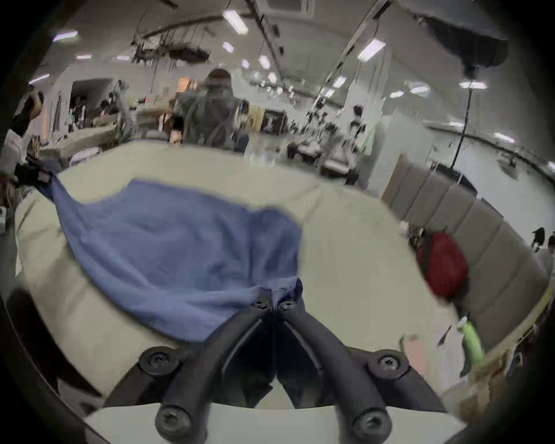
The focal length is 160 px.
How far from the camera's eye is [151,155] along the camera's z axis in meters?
0.68

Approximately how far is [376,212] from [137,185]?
1035 millimetres

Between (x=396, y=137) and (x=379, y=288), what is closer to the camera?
(x=379, y=288)

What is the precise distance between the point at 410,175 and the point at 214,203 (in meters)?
1.00

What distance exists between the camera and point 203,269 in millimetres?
259

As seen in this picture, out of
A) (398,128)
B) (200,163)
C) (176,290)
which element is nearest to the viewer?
(176,290)

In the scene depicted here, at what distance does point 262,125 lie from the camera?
5967mm

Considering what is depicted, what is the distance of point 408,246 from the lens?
54.5 cm

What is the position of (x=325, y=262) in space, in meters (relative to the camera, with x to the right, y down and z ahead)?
(0.112, 0.094, 0.363)

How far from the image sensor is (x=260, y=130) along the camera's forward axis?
6.07m

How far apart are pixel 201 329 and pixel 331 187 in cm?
89.6

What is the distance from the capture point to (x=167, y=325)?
0.14 m

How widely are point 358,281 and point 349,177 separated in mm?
2702

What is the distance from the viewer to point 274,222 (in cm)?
38.2

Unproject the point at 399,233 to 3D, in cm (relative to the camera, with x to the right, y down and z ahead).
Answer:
(56.4, 5.3, 62.2)

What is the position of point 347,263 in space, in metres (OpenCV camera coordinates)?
(0.173, 0.103, 0.377)

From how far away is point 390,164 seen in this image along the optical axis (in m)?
2.42

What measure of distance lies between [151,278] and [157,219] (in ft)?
0.55

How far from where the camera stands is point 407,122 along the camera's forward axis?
1.92m

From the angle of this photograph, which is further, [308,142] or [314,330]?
[308,142]

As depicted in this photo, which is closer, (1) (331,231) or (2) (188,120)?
(1) (331,231)

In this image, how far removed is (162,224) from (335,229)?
1.566 ft

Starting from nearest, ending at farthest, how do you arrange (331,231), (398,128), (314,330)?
1. (314,330)
2. (331,231)
3. (398,128)
